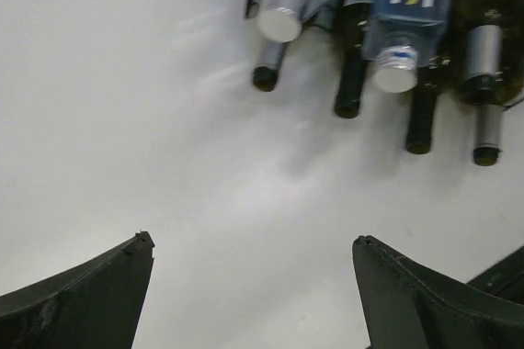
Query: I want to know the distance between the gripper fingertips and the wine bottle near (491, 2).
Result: Distance is 0.327 metres.
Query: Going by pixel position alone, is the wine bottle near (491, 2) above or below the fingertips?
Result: The wine bottle near (491, 2) appears above the fingertips in the photo.
